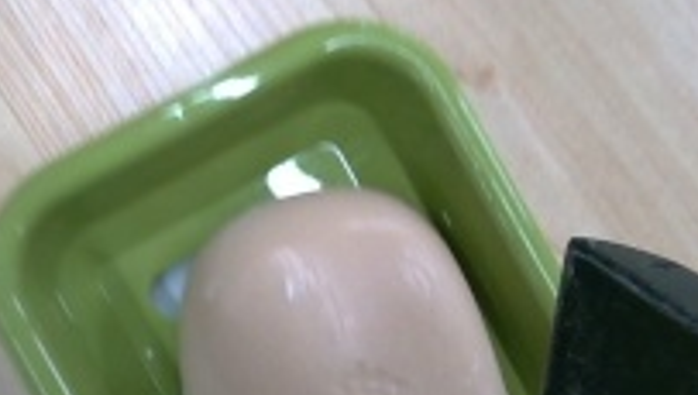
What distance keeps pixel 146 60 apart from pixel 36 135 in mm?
30

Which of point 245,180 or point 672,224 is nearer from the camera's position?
point 245,180

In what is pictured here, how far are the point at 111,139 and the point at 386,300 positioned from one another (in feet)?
0.18

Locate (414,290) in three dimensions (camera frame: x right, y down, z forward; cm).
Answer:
(1.1, 1.6, 13.3)

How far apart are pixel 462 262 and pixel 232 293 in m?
0.05

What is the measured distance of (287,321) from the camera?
12.7cm

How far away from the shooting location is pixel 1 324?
0.12m

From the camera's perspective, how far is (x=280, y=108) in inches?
5.71

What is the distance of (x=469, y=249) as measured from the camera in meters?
0.15

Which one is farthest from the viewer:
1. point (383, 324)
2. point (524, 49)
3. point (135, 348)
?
point (524, 49)

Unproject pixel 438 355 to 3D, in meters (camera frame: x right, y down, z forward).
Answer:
(0.015, 0.027, 0.131)

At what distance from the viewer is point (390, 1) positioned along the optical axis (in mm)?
180

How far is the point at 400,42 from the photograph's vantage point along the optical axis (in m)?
0.14

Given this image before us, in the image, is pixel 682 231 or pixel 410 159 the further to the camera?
pixel 682 231

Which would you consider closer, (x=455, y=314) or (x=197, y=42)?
(x=455, y=314)

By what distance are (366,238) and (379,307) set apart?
12 mm

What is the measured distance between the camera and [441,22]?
182mm

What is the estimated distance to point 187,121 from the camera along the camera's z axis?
0.427 ft

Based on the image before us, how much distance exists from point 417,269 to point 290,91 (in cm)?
4.0

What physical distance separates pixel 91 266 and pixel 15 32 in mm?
57

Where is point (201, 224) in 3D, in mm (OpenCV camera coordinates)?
(-31, 6, 155)

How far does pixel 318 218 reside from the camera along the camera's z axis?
0.438 ft

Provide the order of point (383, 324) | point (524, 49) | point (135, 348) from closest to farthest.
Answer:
point (383, 324) < point (135, 348) < point (524, 49)
